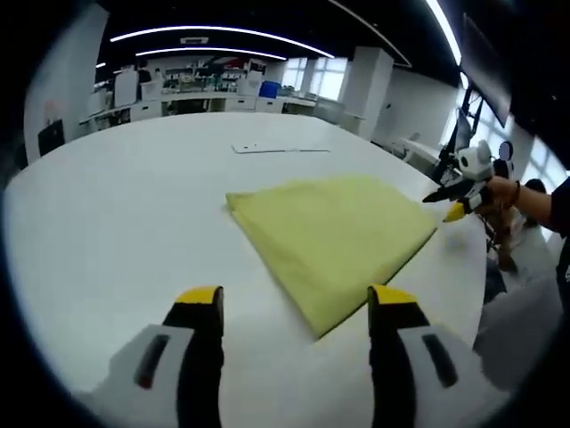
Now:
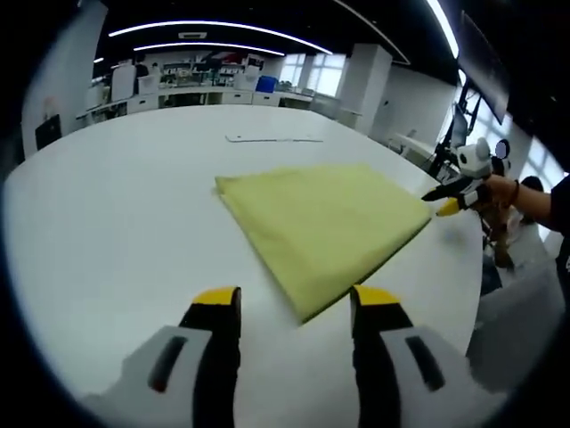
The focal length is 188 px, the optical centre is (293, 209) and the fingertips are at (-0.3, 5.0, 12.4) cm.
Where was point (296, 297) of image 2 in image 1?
[311, 314]
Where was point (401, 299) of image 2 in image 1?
[417, 299]
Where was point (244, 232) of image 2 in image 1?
[258, 251]
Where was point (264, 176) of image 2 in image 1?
[274, 191]
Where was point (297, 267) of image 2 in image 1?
[311, 285]
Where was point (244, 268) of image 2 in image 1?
[258, 287]
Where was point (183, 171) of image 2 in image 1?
[192, 186]
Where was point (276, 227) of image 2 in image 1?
[289, 246]
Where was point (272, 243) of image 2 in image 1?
[287, 262]
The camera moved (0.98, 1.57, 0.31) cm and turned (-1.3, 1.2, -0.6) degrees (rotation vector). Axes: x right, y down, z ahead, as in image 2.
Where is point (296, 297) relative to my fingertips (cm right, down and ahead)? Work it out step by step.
Match in image 1: (311, 314)
Lens distortion: too large to triangulate
Estimated depth ≈ 15.0 cm
Right of the camera ≈ 0.2 cm
Down from the camera ≈ 7.5 cm
Offset = (right, down, depth) - fingertips = (0.2, 7.5, 15.0) - (-0.3, 5.0, 12.4) = (0.5, 2.5, 2.6) cm
Would closing now pinch that exact spot? no
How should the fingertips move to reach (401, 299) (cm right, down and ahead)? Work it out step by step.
Match in image 1: (417, 299)
Lens distortion: too large to triangulate
Estimated depth ≈ 16.3 cm
Right of the camera ≈ 11.7 cm
Down from the camera ≈ 9.7 cm
Offset = (right, down, depth) - fingertips = (11.7, 9.7, 16.3) - (-0.3, 5.0, 12.4) = (12.0, 4.7, 3.9) cm
Would closing now pinch that exact spot? no
